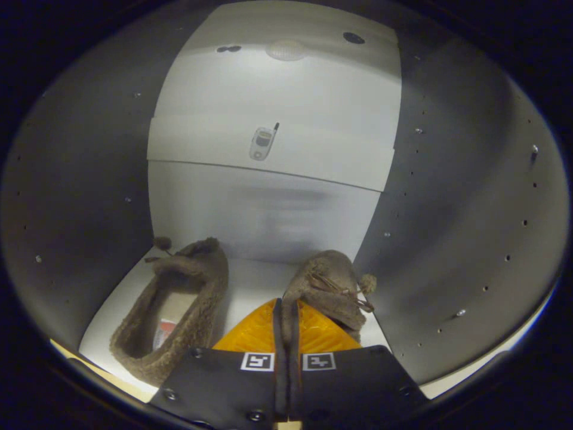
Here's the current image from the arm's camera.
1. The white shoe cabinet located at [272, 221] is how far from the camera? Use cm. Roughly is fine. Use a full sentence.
The white shoe cabinet located at [272, 221] appears at a camera distance of 27 centimeters.
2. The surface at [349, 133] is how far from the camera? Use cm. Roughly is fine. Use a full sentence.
The surface at [349, 133] appears at a camera distance of 23 centimeters.
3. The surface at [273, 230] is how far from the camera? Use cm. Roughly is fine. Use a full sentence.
The surface at [273, 230] appears at a camera distance of 28 centimeters.
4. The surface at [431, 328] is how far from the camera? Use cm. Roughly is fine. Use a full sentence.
The surface at [431, 328] appears at a camera distance of 11 centimeters.
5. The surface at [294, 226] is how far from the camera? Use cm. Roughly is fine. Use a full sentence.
The surface at [294, 226] appears at a camera distance of 28 centimeters.
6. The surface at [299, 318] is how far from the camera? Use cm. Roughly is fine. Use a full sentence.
The surface at [299, 318] appears at a camera distance of 11 centimeters.
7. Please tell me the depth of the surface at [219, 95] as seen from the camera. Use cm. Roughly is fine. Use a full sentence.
The distance between the camera and the surface at [219, 95] comes out to 20 centimeters.
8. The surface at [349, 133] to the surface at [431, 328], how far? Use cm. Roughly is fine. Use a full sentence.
The Euclidean distance from the surface at [349, 133] to the surface at [431, 328] measures 27 centimeters.
